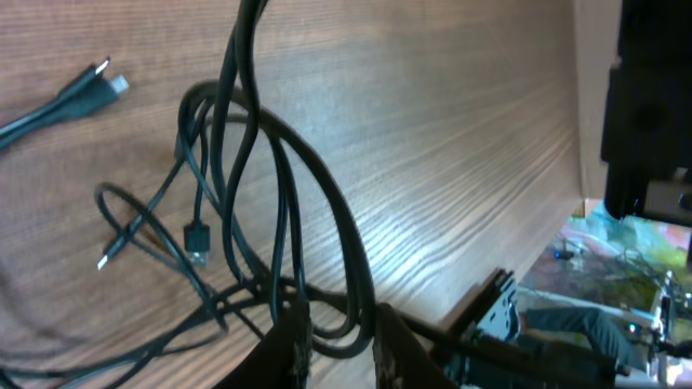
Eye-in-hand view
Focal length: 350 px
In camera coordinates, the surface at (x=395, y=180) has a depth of 348 millimeters.
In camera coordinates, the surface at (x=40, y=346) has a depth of 177 millimeters.
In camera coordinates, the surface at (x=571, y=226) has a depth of 2298 millimeters.
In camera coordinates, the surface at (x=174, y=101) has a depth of 211 millimeters.
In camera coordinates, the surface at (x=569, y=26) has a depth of 634 millimeters.
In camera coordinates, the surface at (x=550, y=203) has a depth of 635 millimeters.
